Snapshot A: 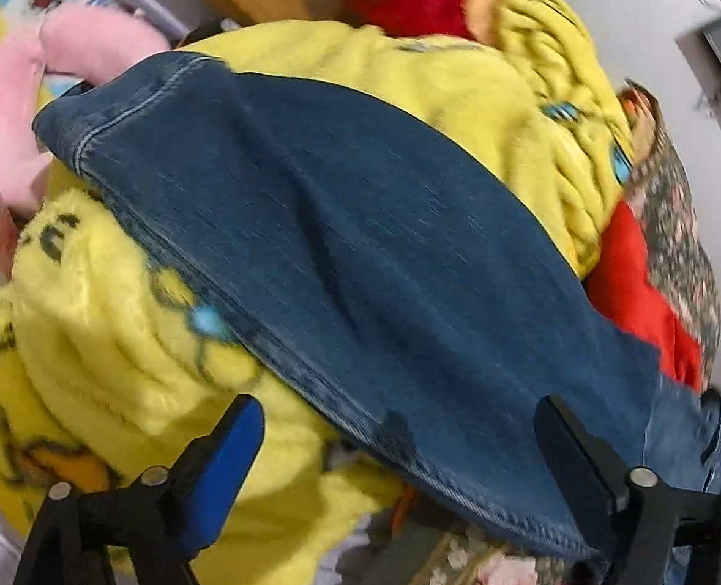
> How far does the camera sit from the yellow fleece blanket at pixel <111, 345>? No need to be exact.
105 mm.
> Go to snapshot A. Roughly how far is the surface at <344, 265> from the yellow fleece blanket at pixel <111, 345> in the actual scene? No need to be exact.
91 mm.
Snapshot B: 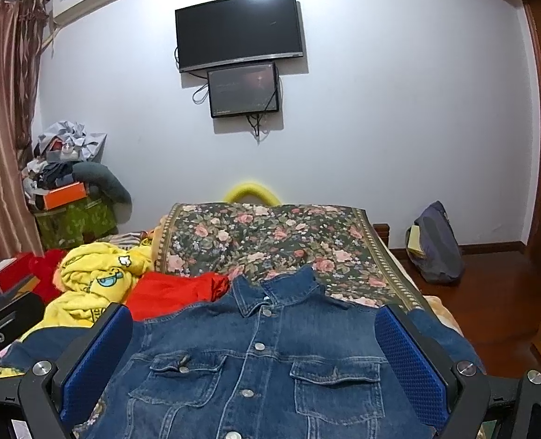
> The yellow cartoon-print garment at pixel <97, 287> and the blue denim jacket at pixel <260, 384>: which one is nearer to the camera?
The blue denim jacket.
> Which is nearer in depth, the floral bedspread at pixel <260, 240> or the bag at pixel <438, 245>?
The floral bedspread.
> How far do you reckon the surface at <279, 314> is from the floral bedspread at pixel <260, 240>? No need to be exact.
411 mm.
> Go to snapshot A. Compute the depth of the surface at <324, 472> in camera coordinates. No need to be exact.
150 mm.
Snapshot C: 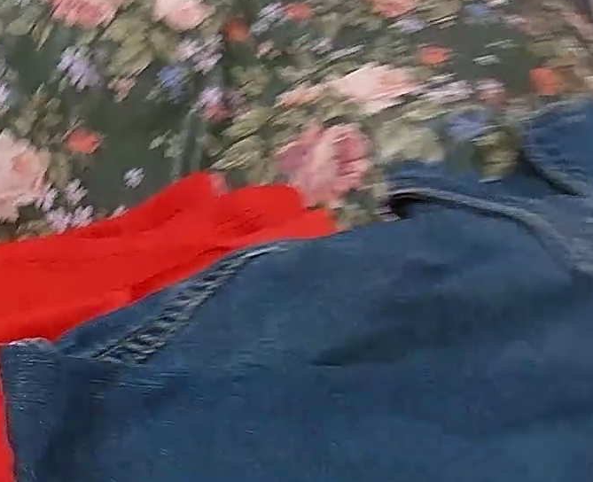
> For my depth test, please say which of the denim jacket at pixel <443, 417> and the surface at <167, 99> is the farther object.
The surface at <167, 99>.
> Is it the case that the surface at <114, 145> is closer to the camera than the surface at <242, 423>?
Nope.
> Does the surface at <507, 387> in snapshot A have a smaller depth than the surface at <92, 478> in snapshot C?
Nope.
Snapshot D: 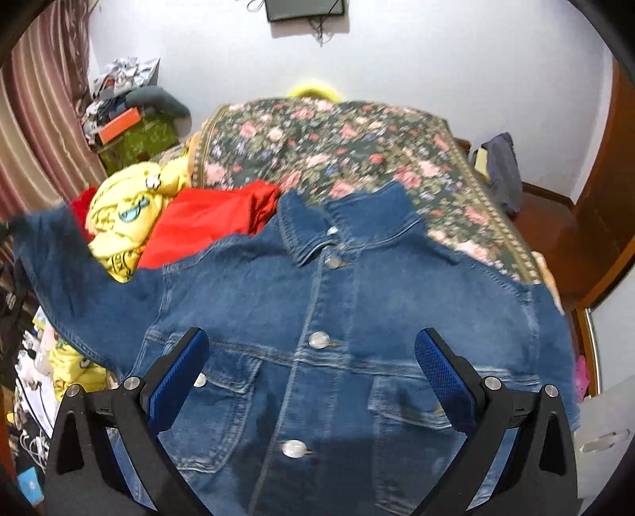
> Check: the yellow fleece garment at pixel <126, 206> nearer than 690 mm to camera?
Yep.
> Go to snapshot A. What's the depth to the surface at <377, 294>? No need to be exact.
148 mm.
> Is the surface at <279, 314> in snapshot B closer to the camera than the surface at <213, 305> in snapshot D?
Nope.
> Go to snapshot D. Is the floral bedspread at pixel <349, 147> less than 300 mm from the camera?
Nope.
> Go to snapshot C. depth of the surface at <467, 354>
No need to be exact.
175 mm.
